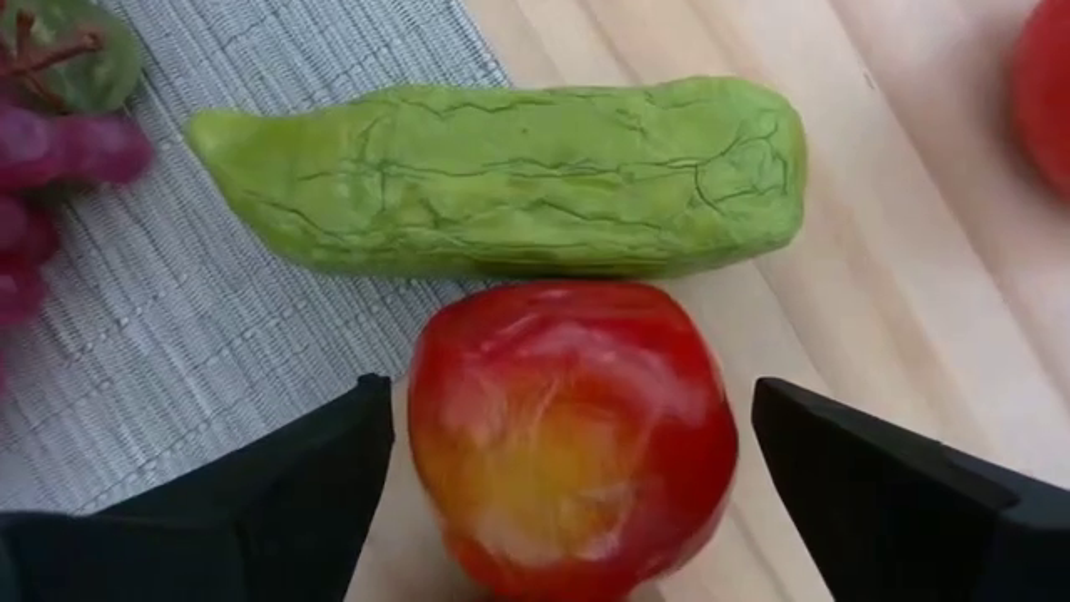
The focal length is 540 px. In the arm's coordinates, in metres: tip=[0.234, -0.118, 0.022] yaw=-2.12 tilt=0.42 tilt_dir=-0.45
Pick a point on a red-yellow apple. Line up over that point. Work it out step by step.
Red-yellow apple: at (569, 437)
Going straight down, the gripper lands at: (584, 397)
Error right in the picture ~ -0.003 m
Error up in the picture ~ -0.004 m
Picture right, in the arm's axes = (cos(yaw), sin(yaw)) = (cos(-2.12), sin(-2.12)) = (-0.522, -0.853)
Picture up, in the arm's axes = (-sin(yaw), cos(yaw)) = (0.853, -0.522)
Move = error right * picture right + error up * picture up = -0.003 * (-0.522, -0.853) + (-0.004) * (0.853, -0.522) = (-0.002, 0.005) m
Target = tip + move = (0.234, -0.118) + (-0.002, 0.005) = (0.232, -0.113) m
Length of the move = sqrt((-0.002)**2 + 0.005**2) = 0.005 m
Lined up before moving (within 0.02 m)? 0.005 < 0.02, so yes
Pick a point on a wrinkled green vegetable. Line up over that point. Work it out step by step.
Wrinkled green vegetable: at (500, 176)
Going straight down, the gripper lands at: (584, 397)
Error right in the picture ~ -0.016 m
Error up in the picture ~ 0.042 m
Picture right, in the arm's axes = (cos(yaw), sin(yaw)) = (cos(-2.12), sin(-2.12)) = (-0.522, -0.853)
Picture up, in the arm's axes = (-sin(yaw), cos(yaw)) = (0.853, -0.522)
Move = error right * picture right + error up * picture up = -0.016 * (-0.522, -0.853) + 0.042 * (0.853, -0.522) = (0.044, -0.008) m
Target = tip + move = (0.234, -0.118) + (0.044, -0.008) = (0.278, -0.126) m
Length of the move = sqrt(0.044**2 + (-0.008)**2) = 0.045 m
Lined up before moving (within 0.02 m)? 0.045 >= 0.02, so no
